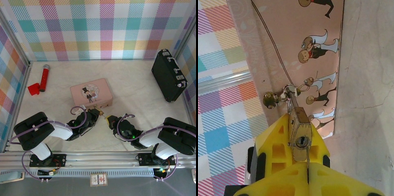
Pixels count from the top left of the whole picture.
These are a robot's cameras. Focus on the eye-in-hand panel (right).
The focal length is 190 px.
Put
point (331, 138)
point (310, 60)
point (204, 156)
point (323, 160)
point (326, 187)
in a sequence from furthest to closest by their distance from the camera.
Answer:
point (204, 156), point (331, 138), point (310, 60), point (323, 160), point (326, 187)

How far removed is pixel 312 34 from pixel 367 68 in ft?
0.171

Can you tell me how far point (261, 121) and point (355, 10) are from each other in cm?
69.8

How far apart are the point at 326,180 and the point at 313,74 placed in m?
0.127

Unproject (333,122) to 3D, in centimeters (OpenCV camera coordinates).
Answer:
(5.1, 3.3, 25.9)

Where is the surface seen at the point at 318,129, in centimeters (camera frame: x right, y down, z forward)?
(3.1, 4.2, 25.5)

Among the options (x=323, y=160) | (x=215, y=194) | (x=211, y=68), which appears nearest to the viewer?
(x=323, y=160)

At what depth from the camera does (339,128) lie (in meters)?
0.250

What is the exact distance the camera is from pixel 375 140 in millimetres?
170

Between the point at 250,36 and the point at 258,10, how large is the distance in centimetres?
1.8

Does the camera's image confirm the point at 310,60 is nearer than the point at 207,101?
Yes

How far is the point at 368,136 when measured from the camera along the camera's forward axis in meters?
0.178

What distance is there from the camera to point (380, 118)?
15.1cm

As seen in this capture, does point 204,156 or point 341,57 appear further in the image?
point 204,156

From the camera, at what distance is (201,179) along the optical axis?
684 mm

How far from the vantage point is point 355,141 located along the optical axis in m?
0.212

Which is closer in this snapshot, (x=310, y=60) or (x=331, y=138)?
(x=310, y=60)

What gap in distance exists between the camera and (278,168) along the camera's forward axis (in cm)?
13.3

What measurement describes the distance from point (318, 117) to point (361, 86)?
0.278ft

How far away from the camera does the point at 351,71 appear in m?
0.173

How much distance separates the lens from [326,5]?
0.147 meters

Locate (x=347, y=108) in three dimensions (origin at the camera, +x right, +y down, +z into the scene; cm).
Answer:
(5.6, 1.2, 20.7)

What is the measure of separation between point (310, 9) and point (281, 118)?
0.085m
